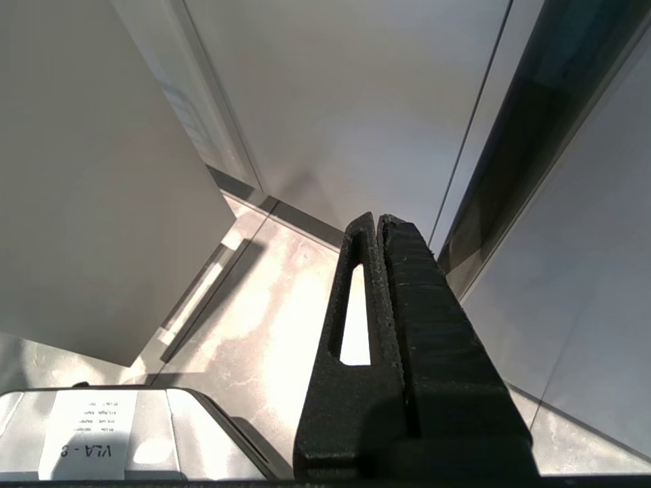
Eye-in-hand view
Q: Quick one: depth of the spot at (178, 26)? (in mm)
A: 491 mm
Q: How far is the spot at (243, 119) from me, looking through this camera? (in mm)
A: 588 mm
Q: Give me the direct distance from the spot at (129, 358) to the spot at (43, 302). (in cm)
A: 22.3 cm
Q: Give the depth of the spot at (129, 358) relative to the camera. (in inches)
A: 26.2 in
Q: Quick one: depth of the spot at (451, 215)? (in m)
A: 0.519 m
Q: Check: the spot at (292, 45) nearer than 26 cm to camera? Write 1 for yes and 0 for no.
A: 0
